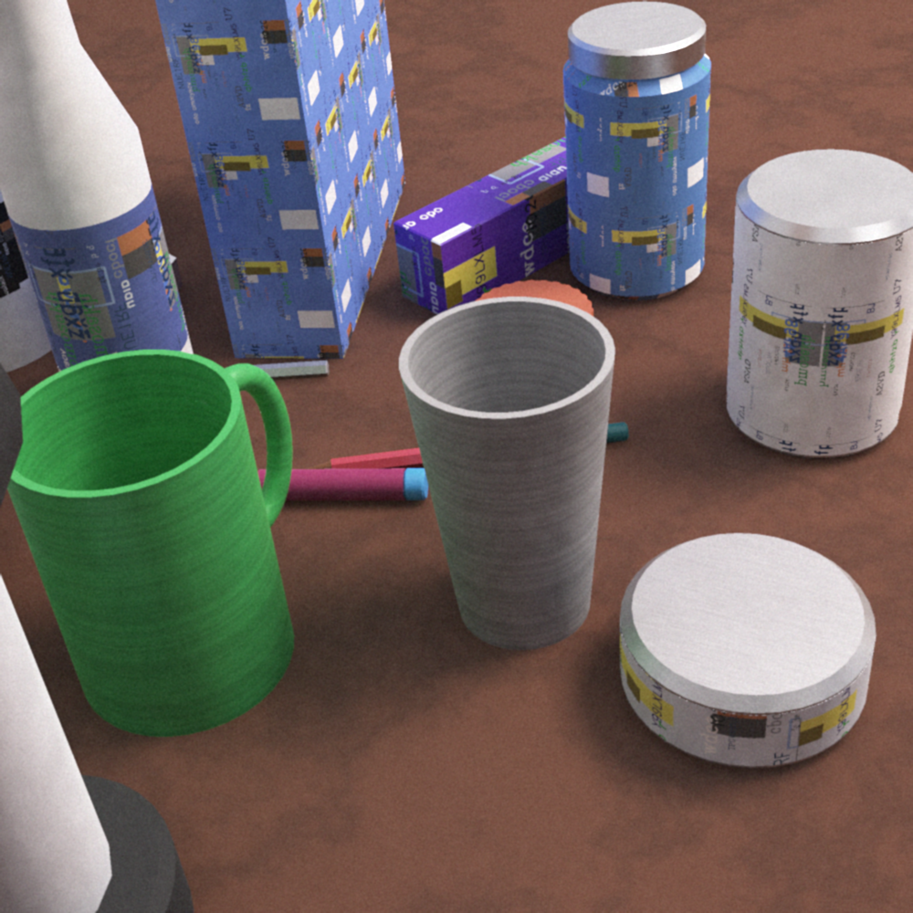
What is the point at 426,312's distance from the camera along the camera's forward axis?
27.08 inches

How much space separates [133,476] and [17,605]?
0.280ft

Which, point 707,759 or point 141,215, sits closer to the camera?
point 707,759

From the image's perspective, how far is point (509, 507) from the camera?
1.463ft

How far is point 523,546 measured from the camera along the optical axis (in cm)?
45.9

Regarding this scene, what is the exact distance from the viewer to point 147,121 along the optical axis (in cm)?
90.7

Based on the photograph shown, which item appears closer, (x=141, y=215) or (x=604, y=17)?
(x=141, y=215)

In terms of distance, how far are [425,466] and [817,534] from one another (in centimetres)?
17.2

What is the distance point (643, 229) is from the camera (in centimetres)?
64.9

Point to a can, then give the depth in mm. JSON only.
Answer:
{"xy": [746, 649], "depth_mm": 442}

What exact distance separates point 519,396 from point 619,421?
12.0 centimetres

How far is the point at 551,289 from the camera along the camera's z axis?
66.2cm

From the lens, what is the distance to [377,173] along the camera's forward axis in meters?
0.727

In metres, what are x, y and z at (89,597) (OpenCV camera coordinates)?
(-0.120, 0.046, 0.440)

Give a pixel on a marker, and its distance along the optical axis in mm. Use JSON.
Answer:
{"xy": [355, 484], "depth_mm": 565}

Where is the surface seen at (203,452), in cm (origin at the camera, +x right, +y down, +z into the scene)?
(-8.0, -0.1, 42.4)

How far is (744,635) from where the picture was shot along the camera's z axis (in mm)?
447

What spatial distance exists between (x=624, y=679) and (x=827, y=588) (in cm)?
7.6

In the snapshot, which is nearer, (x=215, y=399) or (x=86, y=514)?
(x=86, y=514)
